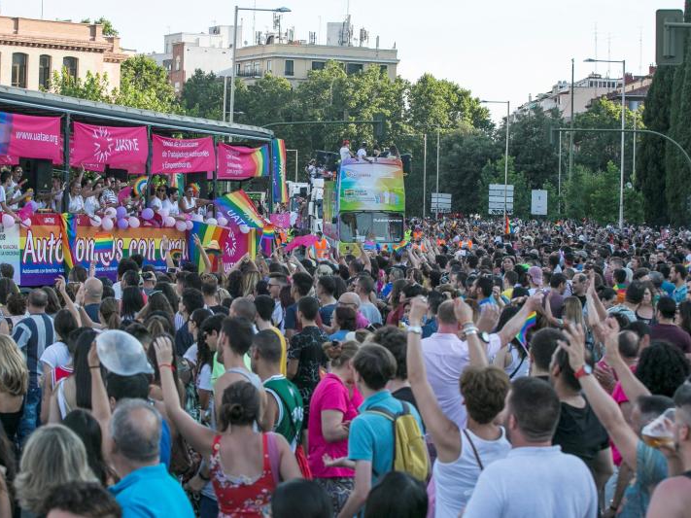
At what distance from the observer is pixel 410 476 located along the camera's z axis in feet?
15.4

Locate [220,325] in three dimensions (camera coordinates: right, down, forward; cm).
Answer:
(-86, 45, 761)

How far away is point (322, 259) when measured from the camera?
69.1 ft

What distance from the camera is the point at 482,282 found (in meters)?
11.0

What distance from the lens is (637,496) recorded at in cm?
524

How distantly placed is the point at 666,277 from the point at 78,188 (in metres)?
9.26

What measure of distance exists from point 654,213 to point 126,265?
5176 centimetres

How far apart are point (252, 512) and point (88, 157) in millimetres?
12590

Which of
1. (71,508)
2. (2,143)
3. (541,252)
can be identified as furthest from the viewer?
(541,252)

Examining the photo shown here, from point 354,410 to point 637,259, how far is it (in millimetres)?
13529

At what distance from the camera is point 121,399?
535 centimetres

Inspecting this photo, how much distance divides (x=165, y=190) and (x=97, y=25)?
54425 mm

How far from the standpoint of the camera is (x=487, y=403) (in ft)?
17.0

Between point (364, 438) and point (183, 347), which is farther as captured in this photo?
point (183, 347)

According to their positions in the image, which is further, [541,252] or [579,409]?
[541,252]

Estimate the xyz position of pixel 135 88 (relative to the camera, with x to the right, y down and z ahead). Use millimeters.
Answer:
(-12895, -10447, 68363)

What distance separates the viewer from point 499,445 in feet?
17.1

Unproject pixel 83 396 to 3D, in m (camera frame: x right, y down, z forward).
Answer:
(-1.43, 0.75, 6.06)

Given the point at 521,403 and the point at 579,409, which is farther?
the point at 579,409

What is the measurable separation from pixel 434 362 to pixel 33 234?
33.2 feet

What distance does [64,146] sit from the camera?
1661 centimetres

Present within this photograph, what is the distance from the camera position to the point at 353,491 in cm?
571

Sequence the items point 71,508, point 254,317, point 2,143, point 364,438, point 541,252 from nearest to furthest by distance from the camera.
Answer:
point 71,508
point 364,438
point 254,317
point 2,143
point 541,252
